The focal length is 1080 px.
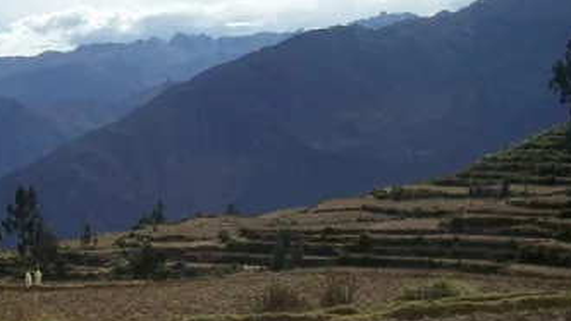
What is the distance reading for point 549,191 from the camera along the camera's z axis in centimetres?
7471

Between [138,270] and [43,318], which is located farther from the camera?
[138,270]

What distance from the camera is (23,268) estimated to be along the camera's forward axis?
76306 mm

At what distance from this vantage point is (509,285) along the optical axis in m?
40.8

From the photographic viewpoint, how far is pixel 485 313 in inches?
859

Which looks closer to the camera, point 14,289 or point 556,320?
point 556,320

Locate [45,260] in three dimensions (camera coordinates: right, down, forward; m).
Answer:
(-17.13, 7.21, 76.09)

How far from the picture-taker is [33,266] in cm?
7390

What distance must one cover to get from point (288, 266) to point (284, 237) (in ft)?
20.7

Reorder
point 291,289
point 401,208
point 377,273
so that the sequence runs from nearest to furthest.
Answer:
point 291,289 → point 377,273 → point 401,208

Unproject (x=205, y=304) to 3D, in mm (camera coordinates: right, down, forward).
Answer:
(-2559, 4607, 34519)

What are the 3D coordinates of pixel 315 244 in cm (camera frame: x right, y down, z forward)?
(175, 514, 6695)

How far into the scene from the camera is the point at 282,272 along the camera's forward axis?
5235 centimetres

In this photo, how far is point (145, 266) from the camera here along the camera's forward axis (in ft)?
216

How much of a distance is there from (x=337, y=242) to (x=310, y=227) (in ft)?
27.1

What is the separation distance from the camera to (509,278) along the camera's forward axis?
46.1m

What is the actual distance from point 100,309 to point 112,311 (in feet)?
2.99

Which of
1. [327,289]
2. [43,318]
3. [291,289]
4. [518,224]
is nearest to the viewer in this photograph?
[43,318]

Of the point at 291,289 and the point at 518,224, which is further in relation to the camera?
the point at 518,224

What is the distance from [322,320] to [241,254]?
48.0 meters

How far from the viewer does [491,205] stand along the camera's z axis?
234 ft

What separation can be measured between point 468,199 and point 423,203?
3.46m

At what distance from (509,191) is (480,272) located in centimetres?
2633
